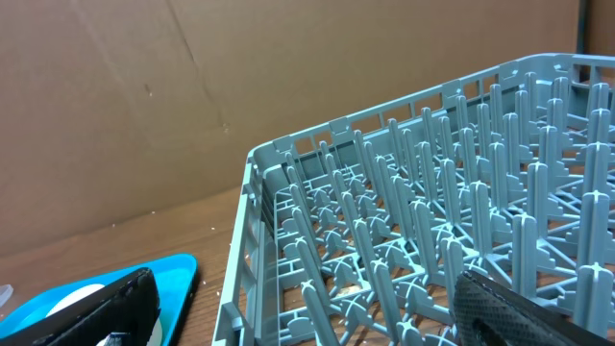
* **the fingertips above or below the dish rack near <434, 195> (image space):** below
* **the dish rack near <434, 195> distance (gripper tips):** 13 inches
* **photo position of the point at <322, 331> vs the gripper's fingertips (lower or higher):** lower
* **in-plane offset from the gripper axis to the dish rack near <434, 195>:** right: 6 inches, then down: 4 inches
